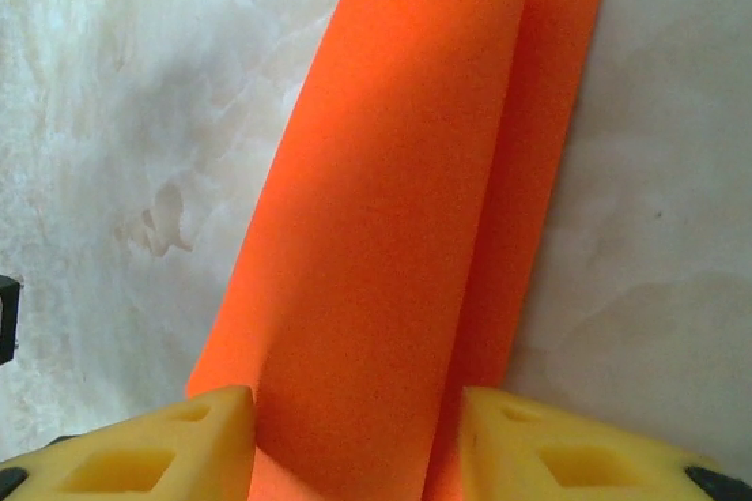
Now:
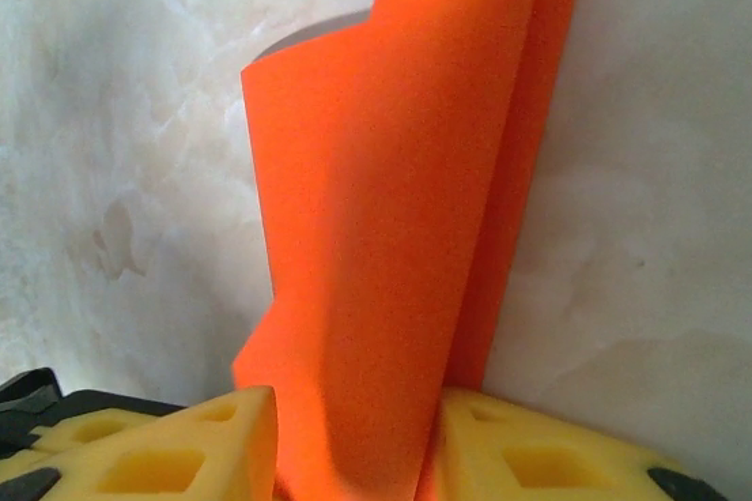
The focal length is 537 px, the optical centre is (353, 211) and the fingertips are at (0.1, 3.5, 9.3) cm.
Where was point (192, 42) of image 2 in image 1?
[258, 33]
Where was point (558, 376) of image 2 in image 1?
[581, 321]
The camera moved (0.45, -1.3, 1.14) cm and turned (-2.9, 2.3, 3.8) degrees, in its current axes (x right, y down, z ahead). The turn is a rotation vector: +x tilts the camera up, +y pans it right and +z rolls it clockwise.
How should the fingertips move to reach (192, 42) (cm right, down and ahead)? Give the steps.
In image 1: (258, 33)
Lens distortion: small
With the camera's turn undone = (258, 33) rotated by (2.9, -2.3, -3.8) degrees = (221, 8)
Parallax in y = 8 - 42 = -34 px
Pixels from centre = 8 - 211 = -203 px
Depth = (focal length × move down - pixels from centre × move ahead) / parallax = (537 × (-1.3) - (-203) × 1.14) / (-34) = (-698.1 - (-231.42)) / (-34) = -466.68 / (-34) = 13.7 cm
Right of the camera = (x - centre x) × depth / focal length = (192 - 353) × 13.7 / 537 = -4.1 cm
Down from the camera = (y - centre y) × depth / focal length = (42 - 211) × 13.7 / 537 = -4.3 cm
From the fingertips = (right, down, depth) - fingertips = (-4.1, -4.3, 13.7) - (0.1, 3.5, 9.3) = (-4.2, -7.8, 4.4) cm
Would the fingertips close on that exact spot? no
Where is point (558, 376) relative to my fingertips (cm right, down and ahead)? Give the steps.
In image 1: (581, 321)
Lens distortion: small
With the camera's turn undone = (581, 321) rotated by (2.9, -2.3, -3.8) degrees = (560, 277)
Parallax in y = 277 - 376 = -99 px
Pixels from centre = 277 - 211 = 66 px
Depth = (focal length × move down - pixels from centre × move ahead) / parallax = (537 × (-1.3) - 66 × 1.14) / (-99) = (-698.1 - 75.24) / (-99) = -773.34 / (-99) = 7.8 cm
Right of the camera = (x - centre x) × depth / focal length = (558 - 353) × 7.8 / 537 = 3.0 cm
Down from the camera = (y - centre y) × depth / focal length = (376 - 211) × 7.8 / 537 = 2.4 cm
From the fingertips = (right, down, depth) - fingertips = (3.0, 2.4, 7.8) - (0.1, 3.5, 9.3) = (2.9, -1.1, -1.5) cm
Would the fingertips close on that exact spot? maybe
